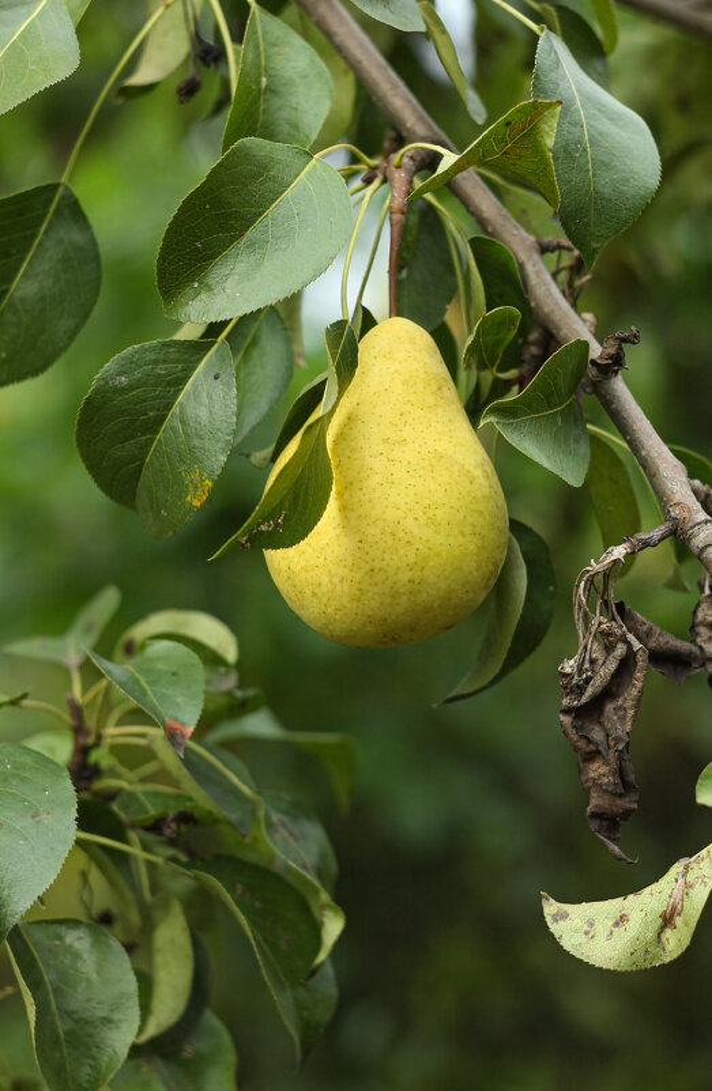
Q: Is the breadth of the yellow pear @ (398, 504) smaller than 100 millimetres?
A: yep
Q: Distance of the dark green leaf @ (595, 153) from the lens? Report lengths in millimetres.
A: The camera is separated from the dark green leaf @ (595, 153) by 499 millimetres.
Q: Could you estimate how far the yellow pear @ (398, 504) is from the camera? Report lengths in millimetres.
A: The range from the camera to the yellow pear @ (398, 504) is 511 millimetres.
